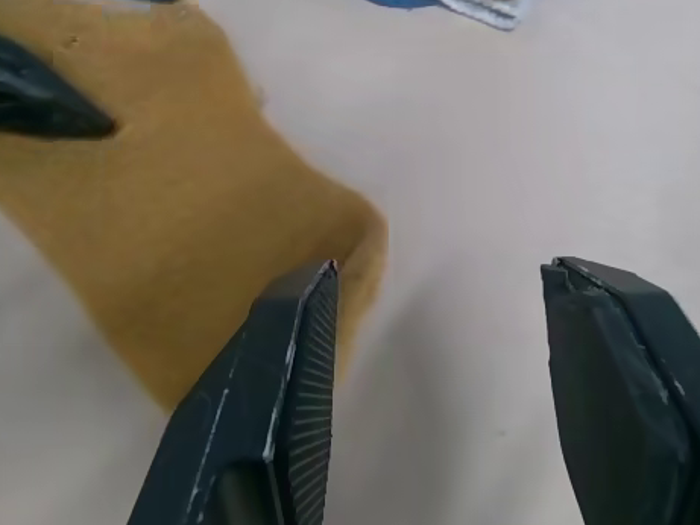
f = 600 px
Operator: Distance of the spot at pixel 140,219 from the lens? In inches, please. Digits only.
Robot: 6.6
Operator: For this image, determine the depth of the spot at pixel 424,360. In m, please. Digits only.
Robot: 0.165
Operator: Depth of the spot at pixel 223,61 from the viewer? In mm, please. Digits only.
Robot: 202
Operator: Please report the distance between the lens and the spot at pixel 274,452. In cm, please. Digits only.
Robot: 6.1
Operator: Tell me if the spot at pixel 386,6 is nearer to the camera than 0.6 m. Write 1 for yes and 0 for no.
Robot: 1
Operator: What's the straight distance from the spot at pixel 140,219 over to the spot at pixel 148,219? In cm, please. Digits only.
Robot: 0.2
